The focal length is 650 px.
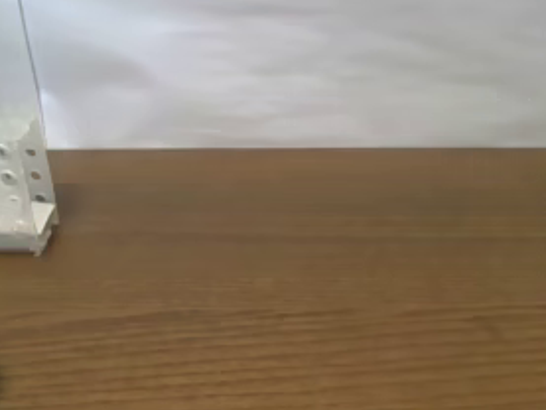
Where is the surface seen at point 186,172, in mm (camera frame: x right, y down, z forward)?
(-78, -28, 590)

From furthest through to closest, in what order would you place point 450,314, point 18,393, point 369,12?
point 369,12 → point 450,314 → point 18,393

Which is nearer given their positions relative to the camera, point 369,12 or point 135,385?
point 135,385

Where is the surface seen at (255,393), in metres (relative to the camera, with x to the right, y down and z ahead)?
(-0.009, 0.102, 0.341)

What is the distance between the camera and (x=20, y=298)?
41.9 cm

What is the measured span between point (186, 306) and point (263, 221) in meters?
0.120

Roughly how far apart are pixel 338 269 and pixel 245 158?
20.3 cm

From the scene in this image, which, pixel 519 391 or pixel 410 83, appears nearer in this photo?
pixel 519 391

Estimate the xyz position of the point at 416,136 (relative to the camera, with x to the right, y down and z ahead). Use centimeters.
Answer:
(14.1, -6.5, 63.4)

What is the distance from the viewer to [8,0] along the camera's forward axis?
57.1 centimetres

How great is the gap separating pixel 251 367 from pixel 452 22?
37.8cm

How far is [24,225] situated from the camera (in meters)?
0.462

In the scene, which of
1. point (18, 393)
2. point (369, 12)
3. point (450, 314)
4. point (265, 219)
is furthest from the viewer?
point (369, 12)

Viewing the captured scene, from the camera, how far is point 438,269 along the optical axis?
0.449 meters

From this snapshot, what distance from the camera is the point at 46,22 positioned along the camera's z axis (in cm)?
58.0

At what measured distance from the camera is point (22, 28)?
0.582 metres

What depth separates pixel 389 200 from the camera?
54.0 centimetres

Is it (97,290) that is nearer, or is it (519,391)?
(519,391)

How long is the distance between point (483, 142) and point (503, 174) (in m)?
0.060

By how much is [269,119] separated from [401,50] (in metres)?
0.136

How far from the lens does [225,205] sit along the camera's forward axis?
53.3 centimetres

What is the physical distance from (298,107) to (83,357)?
33.7cm

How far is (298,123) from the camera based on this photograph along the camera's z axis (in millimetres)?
626
